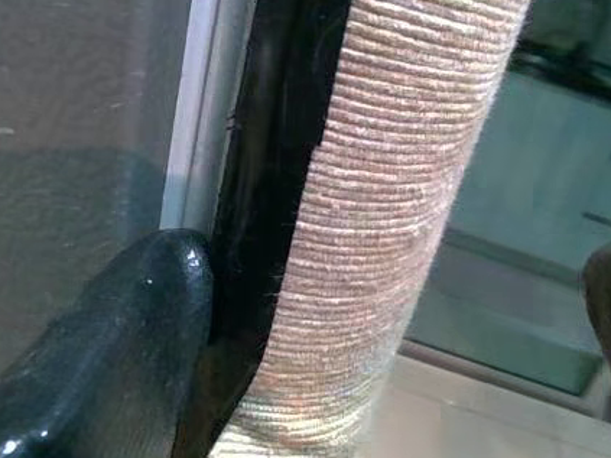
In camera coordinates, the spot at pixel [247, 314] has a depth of 0.095m.
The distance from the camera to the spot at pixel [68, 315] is 0.071m.
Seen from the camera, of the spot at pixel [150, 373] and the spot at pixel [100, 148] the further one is the spot at pixel [100, 148].
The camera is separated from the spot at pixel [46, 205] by 0.107m.
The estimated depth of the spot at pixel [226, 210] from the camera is 0.091m.
